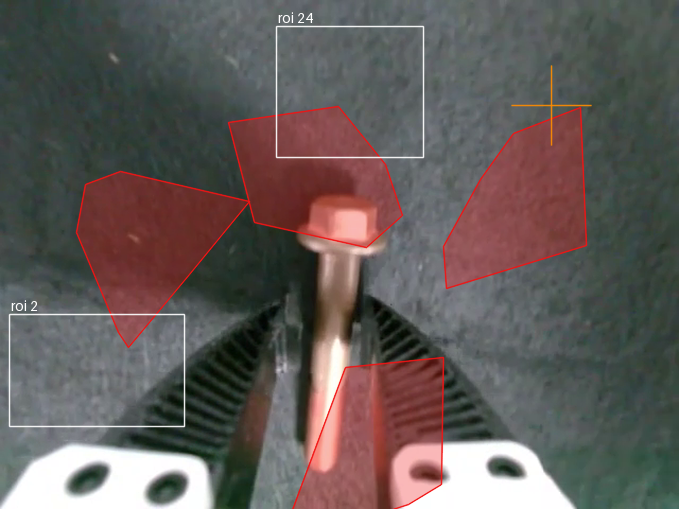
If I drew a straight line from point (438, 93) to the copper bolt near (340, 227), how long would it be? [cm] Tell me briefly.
That's roughly 3.8 cm.
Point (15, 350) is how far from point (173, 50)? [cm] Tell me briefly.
Estimated: 8.5 cm.
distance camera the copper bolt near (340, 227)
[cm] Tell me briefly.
Close to 10.3 cm.
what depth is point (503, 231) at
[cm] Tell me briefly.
I'd say 11.8 cm.
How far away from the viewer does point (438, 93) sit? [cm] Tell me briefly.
The depth is 10.9 cm.
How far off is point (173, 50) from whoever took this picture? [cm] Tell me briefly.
Estimated at 10.6 cm.
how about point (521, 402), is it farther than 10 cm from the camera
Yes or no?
yes
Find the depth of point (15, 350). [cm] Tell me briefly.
Close to 12.4 cm.
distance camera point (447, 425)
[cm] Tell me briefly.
The camera is 8.4 cm from point (447, 425).
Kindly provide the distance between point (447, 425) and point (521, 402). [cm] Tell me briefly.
Approximately 5.9 cm.
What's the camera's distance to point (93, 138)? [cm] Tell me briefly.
Roughly 11.1 cm.
